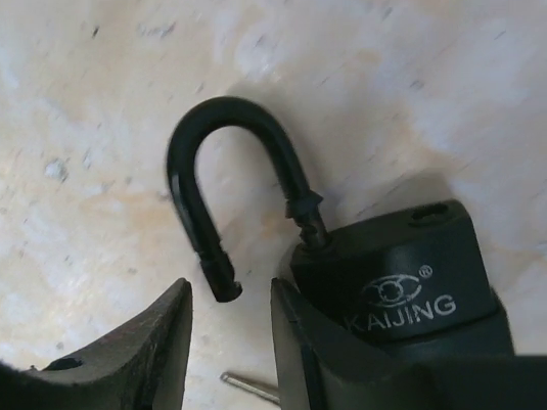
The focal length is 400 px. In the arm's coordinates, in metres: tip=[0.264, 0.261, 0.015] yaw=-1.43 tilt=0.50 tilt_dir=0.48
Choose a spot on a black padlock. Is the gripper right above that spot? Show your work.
Black padlock: pixel (400, 278)
Going straight down, the gripper lands at: (236, 279)
Error right in the image: about 0.052 m
Error up in the image: about 0.021 m
Image right, in the arm's axes = (cos(yaw), sin(yaw)) = (cos(-1.43), sin(-1.43)) = (0.140, -0.990)
Image up, in the arm's axes = (-sin(yaw), cos(yaw)) = (0.990, 0.140)
Move = error right * image right + error up * image up = 0.052 * (0.140, -0.990) + 0.021 * (0.990, 0.140) = (0.028, -0.049) m
New position = tip + move = (0.264, 0.261) + (0.028, -0.049) = (0.292, 0.212) m
Length of the move = sqrt(0.028^2 + (-0.049)^2) = 0.056 m
Lined up (within 0.02 m)? 0.056 >= 0.02, so no
